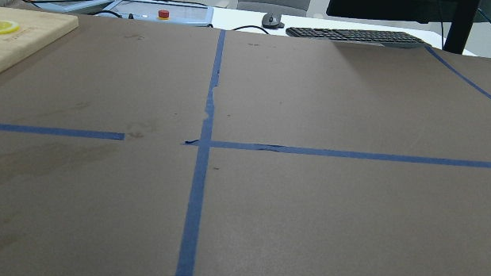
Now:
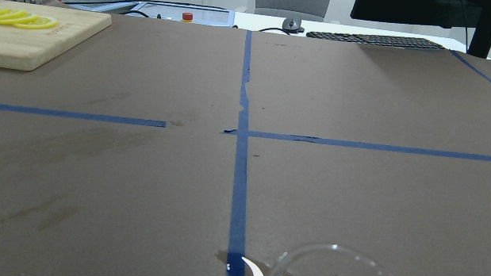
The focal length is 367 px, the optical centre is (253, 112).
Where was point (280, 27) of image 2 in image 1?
[258, 23]
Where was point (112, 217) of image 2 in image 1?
[54, 244]
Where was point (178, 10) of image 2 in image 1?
[155, 8]
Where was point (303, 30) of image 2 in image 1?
[283, 26]
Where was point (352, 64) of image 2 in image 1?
[325, 64]
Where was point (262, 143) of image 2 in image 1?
[224, 154]
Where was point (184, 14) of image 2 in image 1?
[160, 12]
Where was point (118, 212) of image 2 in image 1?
[62, 238]
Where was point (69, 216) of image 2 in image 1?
[8, 245]
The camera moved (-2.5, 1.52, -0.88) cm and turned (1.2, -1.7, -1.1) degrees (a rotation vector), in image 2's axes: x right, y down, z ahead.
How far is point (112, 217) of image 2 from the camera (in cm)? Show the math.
Match in image 1: (54, 244)
Lens distortion: small
Corrected for the turn = (54, 244) rotated by (-1.2, 1.7, 1.1) degrees = (64, 247)
Disparity in x = 64 - 112 = -48 px
Pixels from centre = 64 - 253 = -189 px
Depth = (focal length · move right - pixels from centre · move ahead) / disparity = (367 · (-2.5) - (-189) · (-0.88)) / (-48) = (-917.5 - 166.32) / (-48) = -1083.82 / (-48) = 22.6 cm
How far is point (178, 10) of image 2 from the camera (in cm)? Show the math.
Match in image 1: (155, 8)
Lens distortion: small
Corrected for the turn = (155, 8) rotated by (-1.2, 1.7, 1.1) degrees = (169, 15)
Disparity in x = 169 - 178 = -9 px, too small to triangulate
Depth ≈ 111.4 cm
